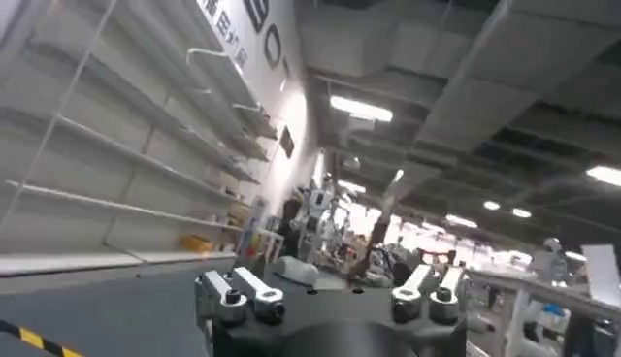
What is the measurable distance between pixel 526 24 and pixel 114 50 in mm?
3456

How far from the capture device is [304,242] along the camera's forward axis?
464.6 centimetres

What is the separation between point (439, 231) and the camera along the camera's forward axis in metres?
7.800

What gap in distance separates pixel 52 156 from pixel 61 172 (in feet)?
0.337

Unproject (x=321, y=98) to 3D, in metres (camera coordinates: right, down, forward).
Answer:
(0.195, -1.871, 7.002)

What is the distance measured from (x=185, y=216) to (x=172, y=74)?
1.337 metres

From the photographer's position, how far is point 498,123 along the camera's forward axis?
4941 millimetres

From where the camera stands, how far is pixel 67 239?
1.702 metres

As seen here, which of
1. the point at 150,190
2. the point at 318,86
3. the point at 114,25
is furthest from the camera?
the point at 318,86

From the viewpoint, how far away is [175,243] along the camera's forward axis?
2.807 m

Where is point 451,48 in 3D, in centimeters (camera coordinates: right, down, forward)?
(190.5, -183.9, 430.5)

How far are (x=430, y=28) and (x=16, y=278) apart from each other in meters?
4.582

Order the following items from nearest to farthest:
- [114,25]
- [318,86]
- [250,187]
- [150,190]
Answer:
[114,25] → [150,190] → [250,187] → [318,86]

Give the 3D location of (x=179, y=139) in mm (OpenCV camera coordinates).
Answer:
(-1034, -342, 2453)

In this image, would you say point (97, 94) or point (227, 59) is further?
point (227, 59)

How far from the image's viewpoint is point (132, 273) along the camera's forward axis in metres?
2.000

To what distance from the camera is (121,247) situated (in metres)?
2.141

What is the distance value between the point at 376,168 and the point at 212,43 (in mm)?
6794

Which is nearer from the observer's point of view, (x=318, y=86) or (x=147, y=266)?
(x=147, y=266)

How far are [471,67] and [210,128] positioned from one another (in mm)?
3200

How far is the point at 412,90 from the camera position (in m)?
5.454

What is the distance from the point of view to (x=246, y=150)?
12.161 ft

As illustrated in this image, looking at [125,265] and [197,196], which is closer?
[125,265]
